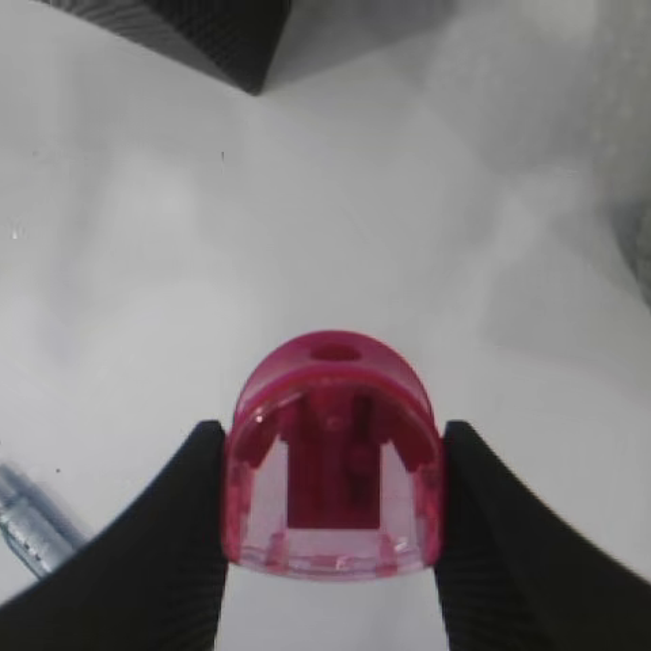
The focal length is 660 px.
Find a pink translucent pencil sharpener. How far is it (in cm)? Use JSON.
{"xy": [332, 468], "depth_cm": 10.7}
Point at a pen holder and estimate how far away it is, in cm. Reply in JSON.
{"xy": [190, 27], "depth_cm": 12.2}
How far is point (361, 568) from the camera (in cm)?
11.2
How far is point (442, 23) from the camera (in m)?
0.18
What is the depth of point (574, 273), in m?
0.19
